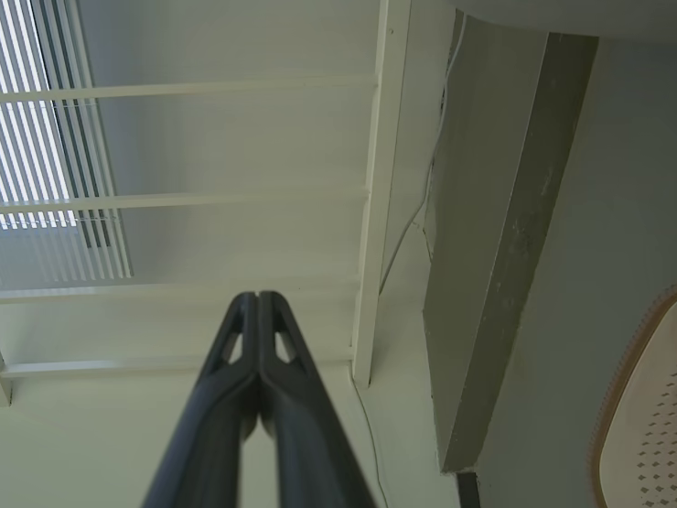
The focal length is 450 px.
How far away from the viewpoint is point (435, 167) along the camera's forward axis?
1.05 metres

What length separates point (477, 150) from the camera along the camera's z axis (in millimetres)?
872

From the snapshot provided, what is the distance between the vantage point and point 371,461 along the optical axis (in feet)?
3.36

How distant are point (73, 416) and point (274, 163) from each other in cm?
76.8

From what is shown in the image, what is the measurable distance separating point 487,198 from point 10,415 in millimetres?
1126

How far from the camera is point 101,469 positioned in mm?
914

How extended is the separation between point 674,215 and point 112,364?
1.02 m

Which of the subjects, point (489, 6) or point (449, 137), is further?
point (449, 137)

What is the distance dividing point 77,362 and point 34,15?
2.404ft

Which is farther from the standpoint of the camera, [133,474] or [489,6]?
[133,474]

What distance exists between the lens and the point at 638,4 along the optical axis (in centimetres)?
23.5

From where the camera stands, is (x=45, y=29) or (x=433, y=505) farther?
(x=433, y=505)

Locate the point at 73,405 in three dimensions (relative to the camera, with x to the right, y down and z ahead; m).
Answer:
(-0.619, 0.359, 0.949)

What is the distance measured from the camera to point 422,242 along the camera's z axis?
1219 millimetres

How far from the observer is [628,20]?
0.835 ft

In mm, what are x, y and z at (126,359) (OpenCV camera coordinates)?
(-495, 250, 982)

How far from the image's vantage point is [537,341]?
844 mm
